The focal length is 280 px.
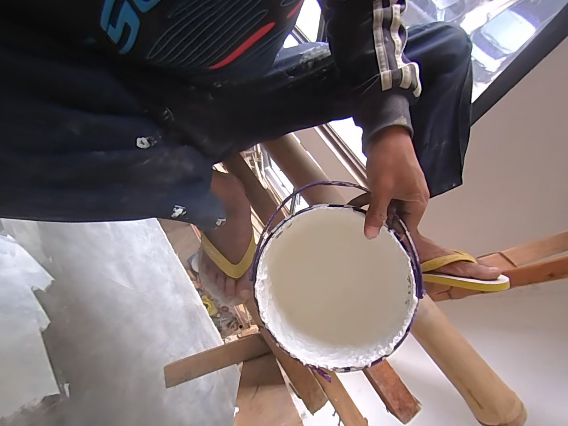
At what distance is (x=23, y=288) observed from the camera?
530mm

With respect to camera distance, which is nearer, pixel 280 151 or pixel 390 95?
pixel 390 95

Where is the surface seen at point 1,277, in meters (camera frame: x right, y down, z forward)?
(-0.501, 0.115, 0.497)

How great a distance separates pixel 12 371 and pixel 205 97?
496 mm

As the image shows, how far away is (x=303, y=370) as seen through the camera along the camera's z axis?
464 mm

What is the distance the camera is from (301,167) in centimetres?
57.6

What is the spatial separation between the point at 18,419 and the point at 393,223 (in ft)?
1.874

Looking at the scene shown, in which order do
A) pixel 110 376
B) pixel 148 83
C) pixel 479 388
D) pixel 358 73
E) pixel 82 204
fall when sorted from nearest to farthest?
pixel 82 204
pixel 148 83
pixel 358 73
pixel 479 388
pixel 110 376

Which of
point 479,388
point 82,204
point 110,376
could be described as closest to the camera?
point 82,204

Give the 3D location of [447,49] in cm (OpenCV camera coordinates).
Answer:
(25.8, -25.8, 44.2)

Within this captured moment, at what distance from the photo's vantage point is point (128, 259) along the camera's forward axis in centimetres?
109.5

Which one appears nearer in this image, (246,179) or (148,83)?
(148,83)

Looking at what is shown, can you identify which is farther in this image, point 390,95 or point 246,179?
point 246,179

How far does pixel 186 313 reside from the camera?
55.68 inches

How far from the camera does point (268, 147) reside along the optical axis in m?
0.587

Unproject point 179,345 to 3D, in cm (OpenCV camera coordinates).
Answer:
(-40.2, 51.0, 107.5)

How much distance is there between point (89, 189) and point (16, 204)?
0.040 meters

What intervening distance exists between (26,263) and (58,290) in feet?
0.281

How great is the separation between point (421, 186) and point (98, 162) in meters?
0.294

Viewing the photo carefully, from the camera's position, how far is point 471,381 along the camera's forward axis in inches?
18.16

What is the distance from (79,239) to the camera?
812 mm

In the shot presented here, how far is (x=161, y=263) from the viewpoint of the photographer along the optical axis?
1484 millimetres

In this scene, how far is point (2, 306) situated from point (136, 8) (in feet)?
1.777
